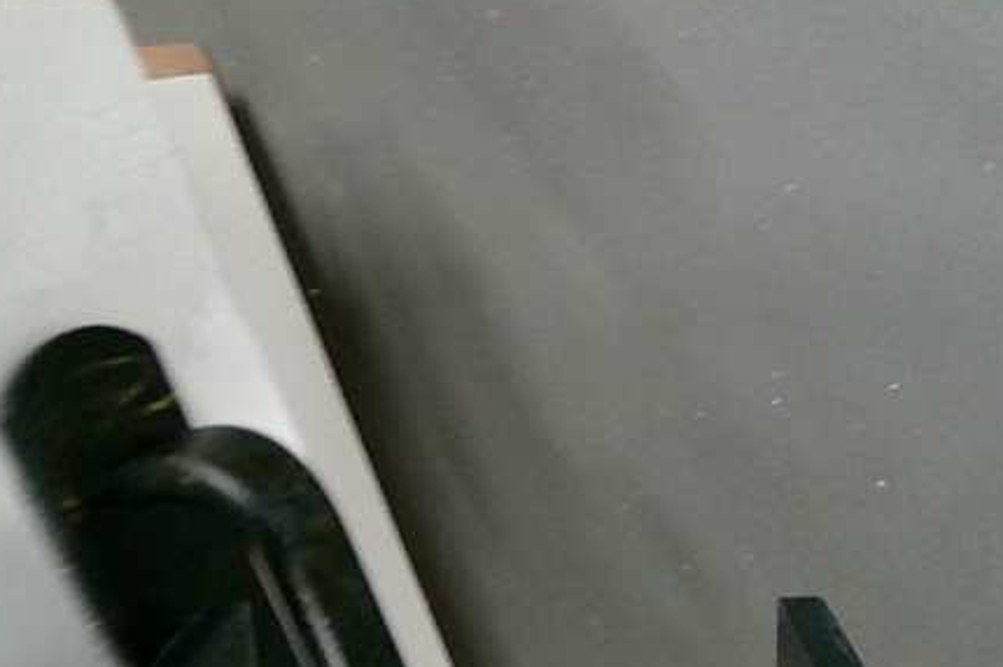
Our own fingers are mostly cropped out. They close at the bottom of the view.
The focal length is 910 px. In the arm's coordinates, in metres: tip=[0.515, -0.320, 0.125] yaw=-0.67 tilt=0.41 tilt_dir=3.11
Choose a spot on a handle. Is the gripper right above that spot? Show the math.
Handle: at (297, 647)
Going straight down, the gripper lands at: (680, 384)
Gap right in the image ~ -0.027 m
Gap up in the image ~ 0.016 m (as if seen from straight overhead; perspective puts the point's pixel below the landing spot)
Image right, in the arm's axes = (cos(yaw), sin(yaw)) = (cos(-0.67), sin(-0.67)) = (0.784, -0.621)
Image up, in the arm's axes = (-sin(yaw), cos(yaw)) = (0.621, 0.784)
Move = gap right * image right + gap up * image up = -0.027 * (0.784, -0.621) + 0.016 * (0.621, 0.784) = (-0.011, 0.029) m
New position = tip + move = (0.515, -0.320) + (-0.011, 0.029) = (0.504, -0.291) m
Length of the move = sqrt((-0.011)**2 + 0.029**2) = 0.031 m
Lined up (within 0.02 m)? 0.031 >= 0.02, so no
